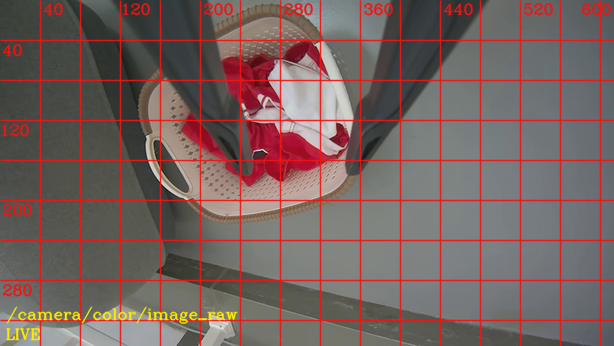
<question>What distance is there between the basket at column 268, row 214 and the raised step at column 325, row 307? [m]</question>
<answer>0.335</answer>
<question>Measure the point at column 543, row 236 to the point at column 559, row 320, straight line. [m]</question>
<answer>0.213</answer>
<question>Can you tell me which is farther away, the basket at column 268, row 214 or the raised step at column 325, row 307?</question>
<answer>raised step</answer>
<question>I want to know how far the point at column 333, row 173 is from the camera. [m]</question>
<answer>0.323</answer>
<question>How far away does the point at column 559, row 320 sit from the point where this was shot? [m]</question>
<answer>0.417</answer>
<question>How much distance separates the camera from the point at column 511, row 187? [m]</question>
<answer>0.348</answer>
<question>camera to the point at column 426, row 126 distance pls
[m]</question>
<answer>0.349</answer>
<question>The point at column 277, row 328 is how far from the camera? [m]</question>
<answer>0.586</answer>
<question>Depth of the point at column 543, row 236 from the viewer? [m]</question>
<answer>0.364</answer>
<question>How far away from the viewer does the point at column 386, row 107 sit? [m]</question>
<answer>0.072</answer>
